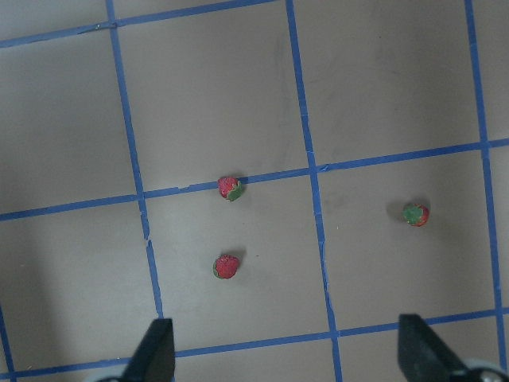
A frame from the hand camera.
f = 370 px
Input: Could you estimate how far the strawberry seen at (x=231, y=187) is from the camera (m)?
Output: approx. 0.490 meters
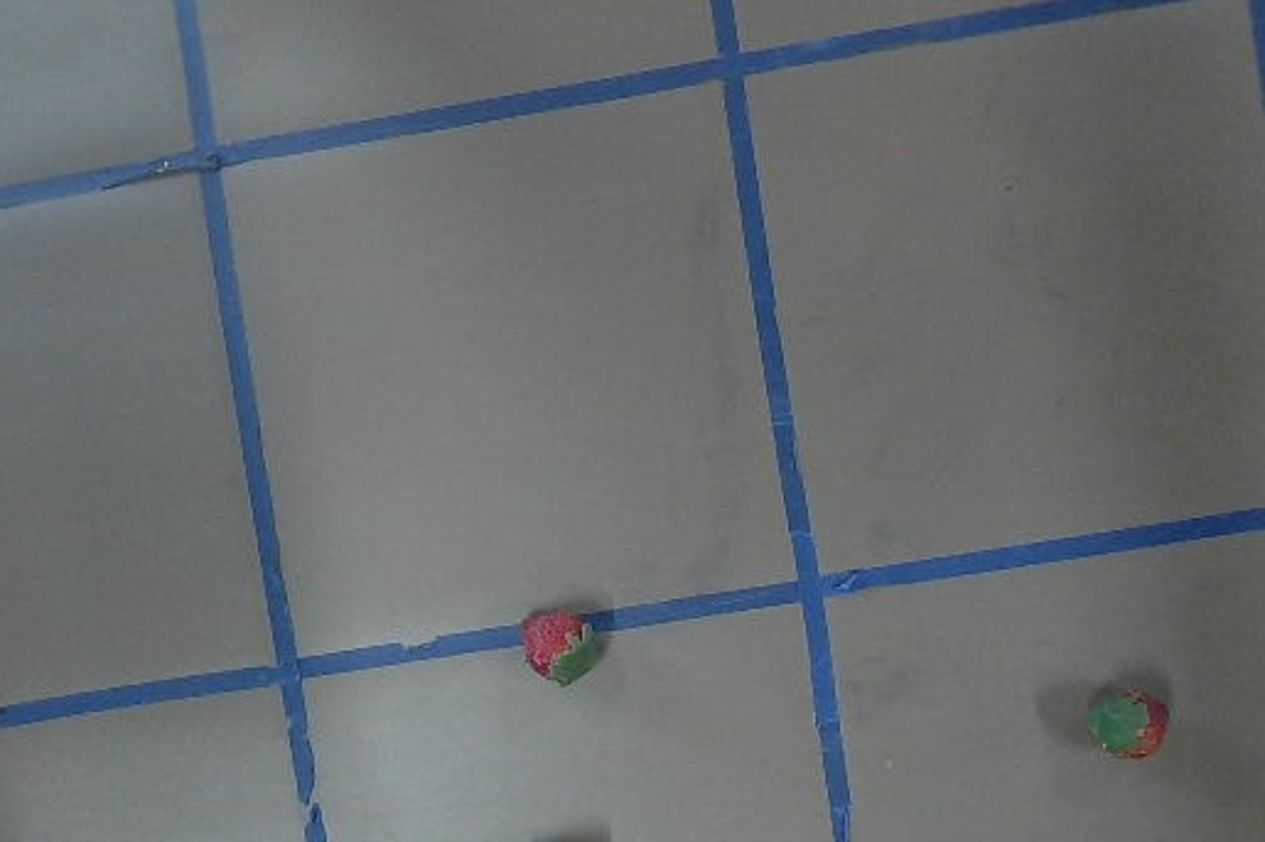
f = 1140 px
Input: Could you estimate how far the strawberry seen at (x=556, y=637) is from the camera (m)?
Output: approx. 0.501 meters
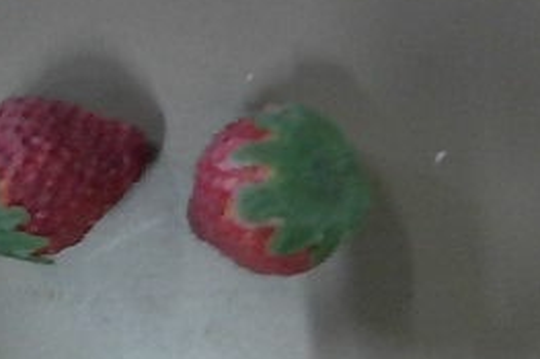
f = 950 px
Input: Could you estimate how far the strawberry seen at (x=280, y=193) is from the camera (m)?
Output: approx. 0.163 meters
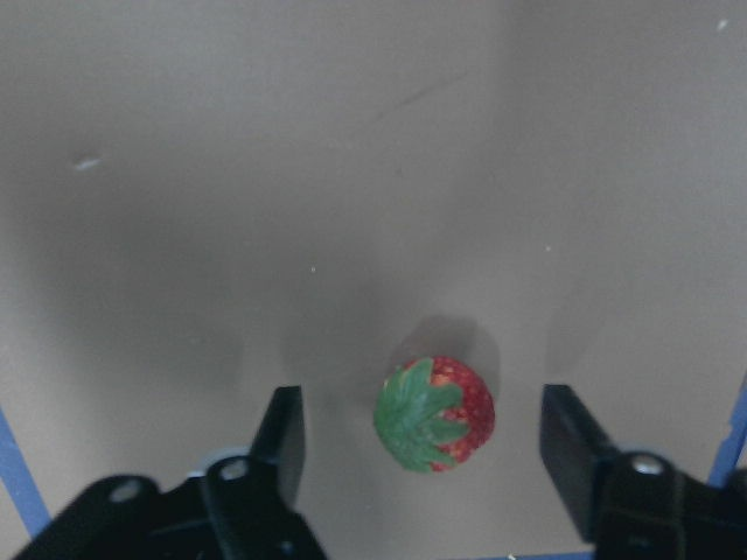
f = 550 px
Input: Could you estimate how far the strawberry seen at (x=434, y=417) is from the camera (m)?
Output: approx. 0.141 meters
